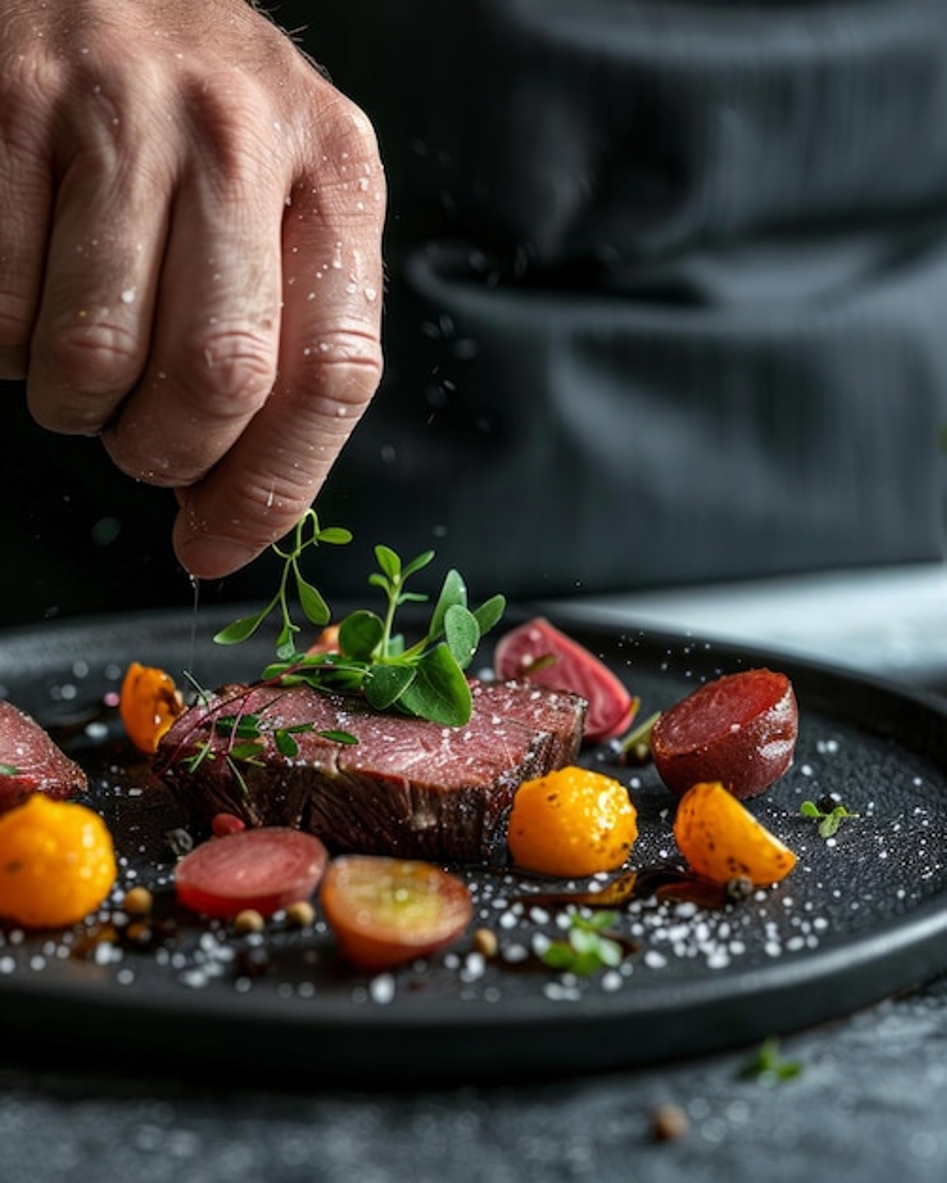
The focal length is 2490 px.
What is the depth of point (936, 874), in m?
0.505
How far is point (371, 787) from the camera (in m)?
0.505
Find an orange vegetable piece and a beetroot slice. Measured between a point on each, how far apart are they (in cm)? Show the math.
Orange vegetable piece: at (392, 908), depth ≈ 45.8 cm
Beetroot slice: at (250, 872), depth ≈ 47.9 cm
Gap in the image plane ≈ 2.8 cm
Depth gap = 47.9 − 45.8 = 2.1 cm
Distance = √(gap in the image plane² + depth gap²) = √(2.8² + 2.1²) = 3.5 cm
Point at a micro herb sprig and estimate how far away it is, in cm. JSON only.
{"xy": [375, 635], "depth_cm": 55.1}
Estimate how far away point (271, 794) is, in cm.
51.5
